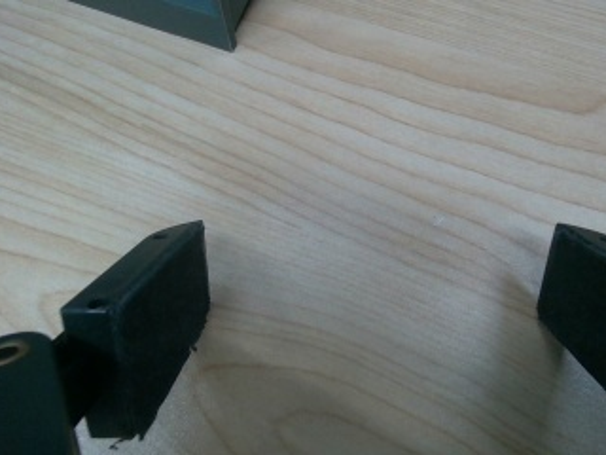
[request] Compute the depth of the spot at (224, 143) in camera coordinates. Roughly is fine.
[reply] 5 in
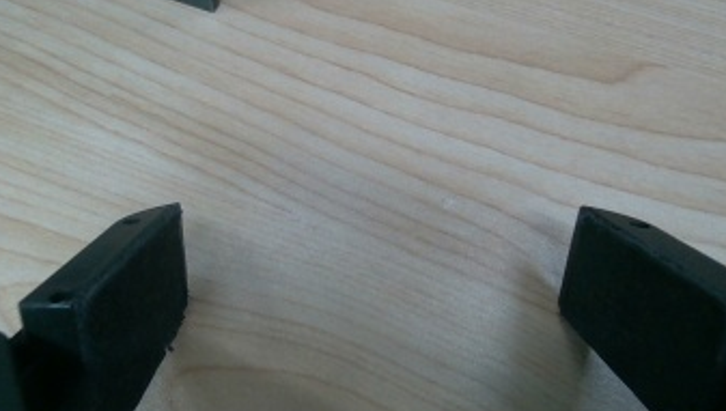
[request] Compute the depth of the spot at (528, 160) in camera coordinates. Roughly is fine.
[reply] 5 in
